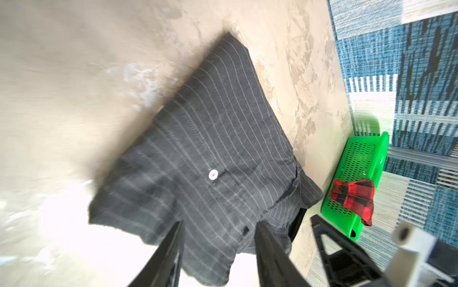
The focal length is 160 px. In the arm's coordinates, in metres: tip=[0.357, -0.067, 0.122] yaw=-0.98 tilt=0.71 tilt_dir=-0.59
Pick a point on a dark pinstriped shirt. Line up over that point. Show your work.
Dark pinstriped shirt: at (210, 148)
Spot straight below the gripper: (165, 179)
Offset right in the image ~ 0.050 m
Offset up in the image ~ 0.021 m
Image right, in the arm's axes = (cos(yaw), sin(yaw)) = (cos(-0.98), sin(-0.98)) = (0.557, -0.830)
Image up, in the arm's axes = (-sin(yaw), cos(yaw)) = (0.830, 0.557)
Move = offset right * image right + offset up * image up = 0.050 * (0.557, -0.830) + 0.021 * (0.830, 0.557) = (0.045, -0.030) m
Target = tip + move = (0.357, -0.067) + (0.045, -0.030) = (0.402, -0.097) m
Length of the move = sqrt(0.045**2 + (-0.030)**2) = 0.054 m
Lined up already (within 0.02 m)? 0.054 >= 0.02, so no
